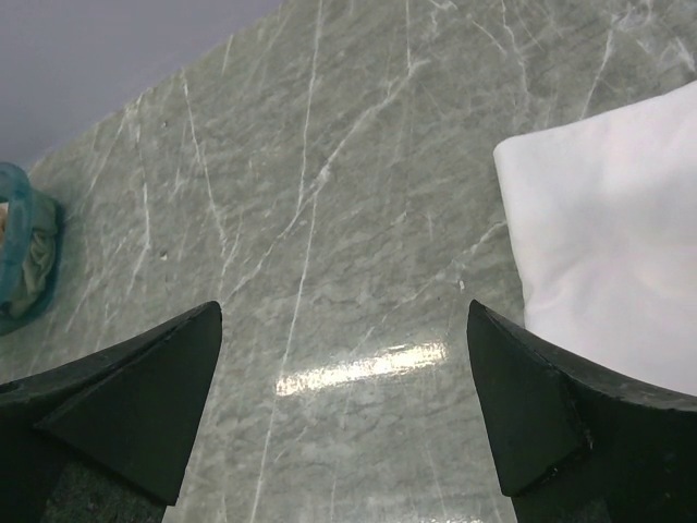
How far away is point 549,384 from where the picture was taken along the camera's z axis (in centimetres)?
8.4

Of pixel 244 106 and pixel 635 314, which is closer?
pixel 635 314

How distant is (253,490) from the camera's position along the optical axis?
0.382 m

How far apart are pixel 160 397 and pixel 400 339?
0.268 m

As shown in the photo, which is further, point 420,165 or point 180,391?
point 420,165

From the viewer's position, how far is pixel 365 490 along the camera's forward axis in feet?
1.105

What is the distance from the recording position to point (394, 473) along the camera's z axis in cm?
33.0

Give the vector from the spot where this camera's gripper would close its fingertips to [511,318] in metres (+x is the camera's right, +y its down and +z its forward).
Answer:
(0.121, 0.026, 0.171)

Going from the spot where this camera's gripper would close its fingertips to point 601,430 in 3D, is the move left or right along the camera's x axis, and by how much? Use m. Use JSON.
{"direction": "right", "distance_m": 0.043}

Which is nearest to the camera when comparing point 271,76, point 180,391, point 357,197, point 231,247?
point 180,391

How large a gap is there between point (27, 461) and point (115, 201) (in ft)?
2.035

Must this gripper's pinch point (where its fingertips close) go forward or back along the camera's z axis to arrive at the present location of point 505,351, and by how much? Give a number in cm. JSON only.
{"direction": "back", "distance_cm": 4.1}

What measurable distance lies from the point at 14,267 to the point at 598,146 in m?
0.658

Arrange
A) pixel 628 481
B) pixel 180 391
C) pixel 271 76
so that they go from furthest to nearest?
pixel 271 76
pixel 180 391
pixel 628 481

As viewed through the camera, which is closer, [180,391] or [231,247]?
[180,391]

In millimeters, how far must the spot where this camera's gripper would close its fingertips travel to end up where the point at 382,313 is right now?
224

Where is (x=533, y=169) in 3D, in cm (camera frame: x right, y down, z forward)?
(12.6, -6.5, 30.7)

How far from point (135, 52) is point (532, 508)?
69.1 centimetres

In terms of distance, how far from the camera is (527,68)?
36.7cm

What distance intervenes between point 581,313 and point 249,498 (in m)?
0.319

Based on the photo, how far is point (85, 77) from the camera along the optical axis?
61.1 centimetres

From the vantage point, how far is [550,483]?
0.084 m

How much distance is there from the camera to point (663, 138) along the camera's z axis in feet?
0.891

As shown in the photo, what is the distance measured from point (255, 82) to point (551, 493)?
1.778 feet

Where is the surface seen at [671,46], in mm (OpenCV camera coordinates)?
(236, -160, 319)

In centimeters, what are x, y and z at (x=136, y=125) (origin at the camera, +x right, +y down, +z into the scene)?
(-32.5, -19.7, 62.5)

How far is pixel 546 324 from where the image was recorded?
27.6cm
